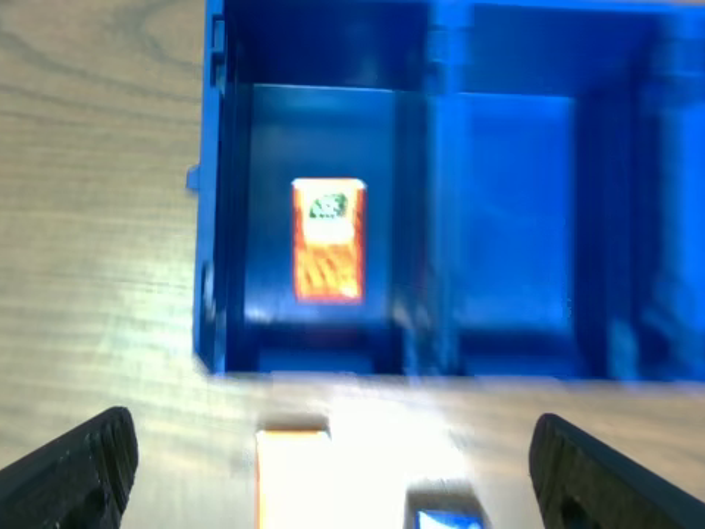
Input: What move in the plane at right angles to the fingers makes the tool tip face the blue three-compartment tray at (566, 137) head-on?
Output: 12.6cm right and 1.9cm up in the gripper's own frame.
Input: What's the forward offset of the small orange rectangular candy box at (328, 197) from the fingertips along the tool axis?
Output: 15.0cm forward.
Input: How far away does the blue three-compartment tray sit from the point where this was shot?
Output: Approximately 27.3cm.
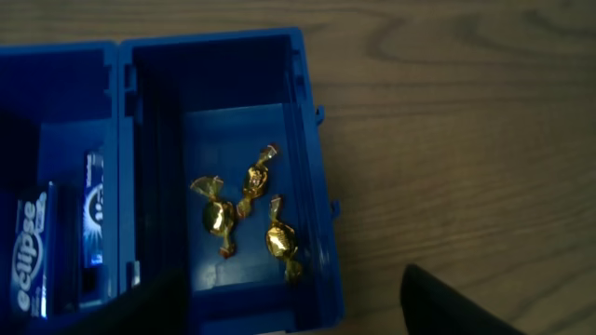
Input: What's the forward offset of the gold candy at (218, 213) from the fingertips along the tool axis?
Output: 9.7cm forward.
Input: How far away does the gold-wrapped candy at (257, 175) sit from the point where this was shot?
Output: Approximately 22.0cm.
